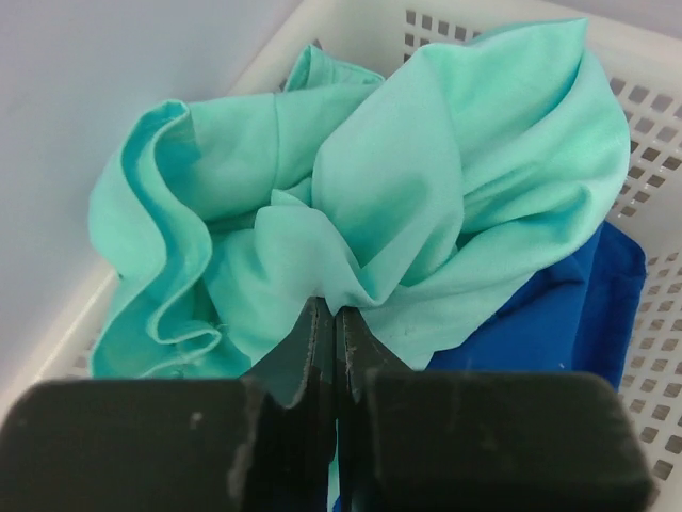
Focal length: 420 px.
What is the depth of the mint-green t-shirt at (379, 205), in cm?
16.9
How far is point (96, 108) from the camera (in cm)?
17.4
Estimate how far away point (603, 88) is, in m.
0.168
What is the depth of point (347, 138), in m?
0.180
